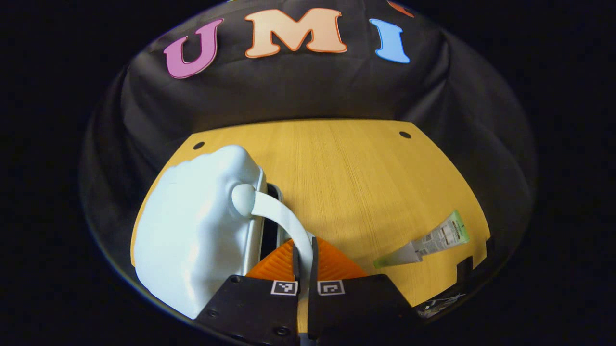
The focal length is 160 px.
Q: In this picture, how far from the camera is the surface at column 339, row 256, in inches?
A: 4.1
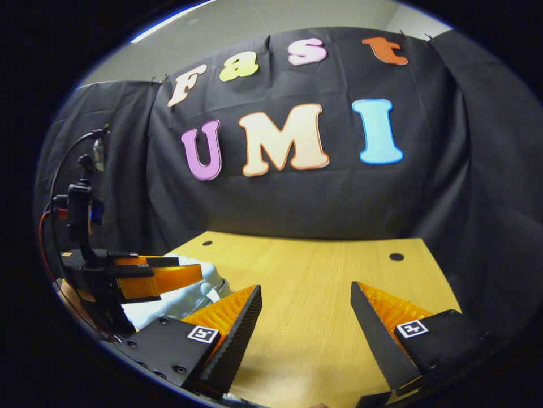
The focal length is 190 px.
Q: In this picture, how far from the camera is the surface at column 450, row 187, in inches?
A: 20.0
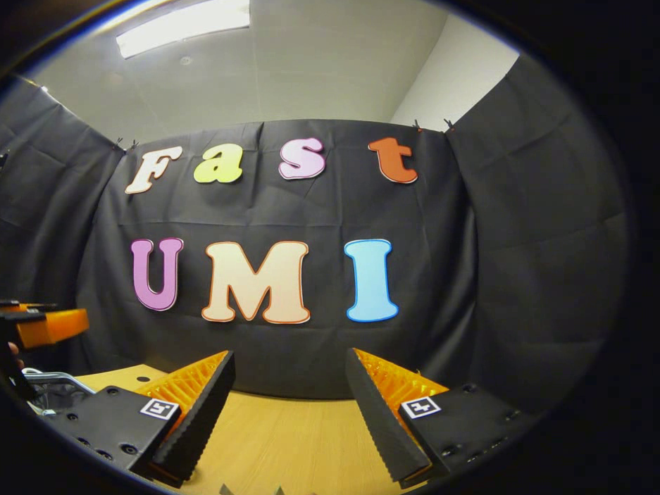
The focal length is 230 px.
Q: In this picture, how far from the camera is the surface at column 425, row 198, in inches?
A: 34.1
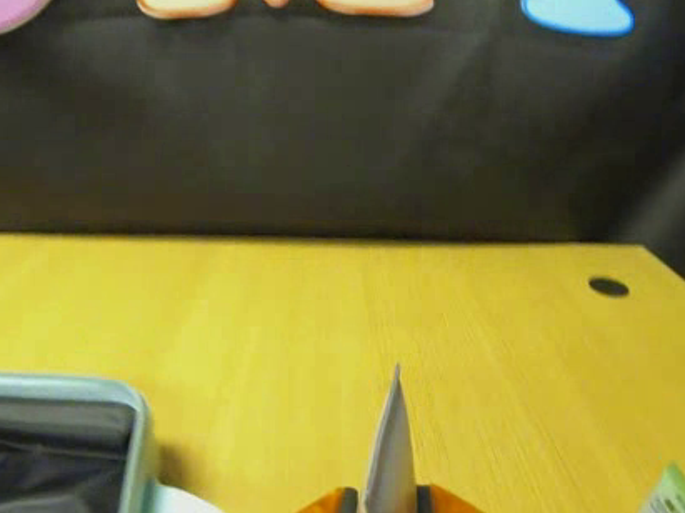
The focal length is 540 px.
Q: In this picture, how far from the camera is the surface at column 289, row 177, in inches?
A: 26.6
